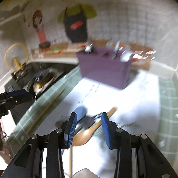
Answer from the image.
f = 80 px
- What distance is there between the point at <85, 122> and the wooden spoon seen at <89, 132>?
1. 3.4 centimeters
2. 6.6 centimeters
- 1
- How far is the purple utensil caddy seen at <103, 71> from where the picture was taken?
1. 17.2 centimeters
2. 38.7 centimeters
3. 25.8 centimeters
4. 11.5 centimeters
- 3
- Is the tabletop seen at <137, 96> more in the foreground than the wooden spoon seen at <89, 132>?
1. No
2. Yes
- 1
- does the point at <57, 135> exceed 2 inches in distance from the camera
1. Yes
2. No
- 1
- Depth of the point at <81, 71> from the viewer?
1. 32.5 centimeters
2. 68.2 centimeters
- 1
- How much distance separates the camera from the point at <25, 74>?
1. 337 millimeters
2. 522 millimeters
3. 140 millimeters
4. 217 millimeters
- 2
